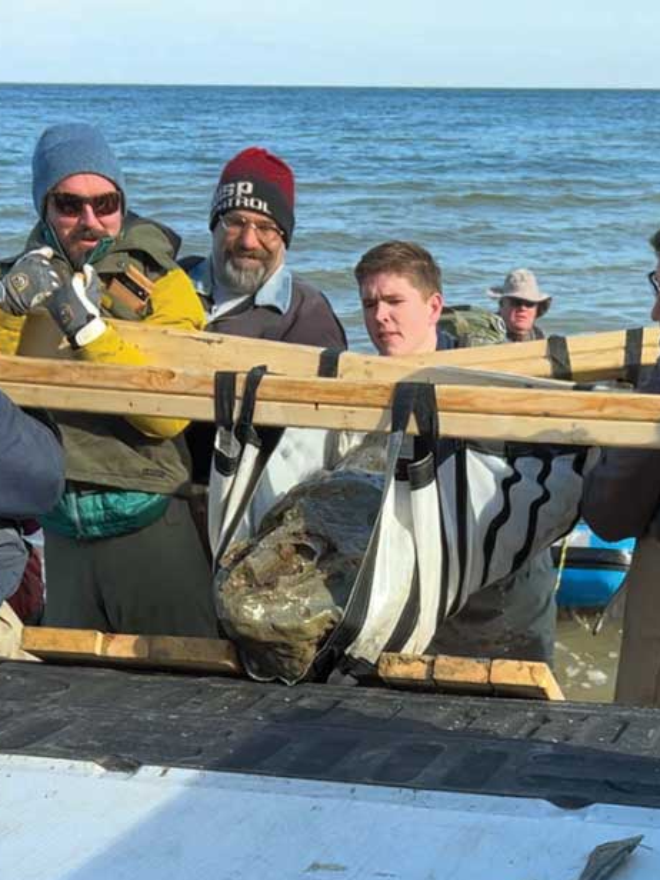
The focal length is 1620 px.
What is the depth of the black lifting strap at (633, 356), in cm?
468.0
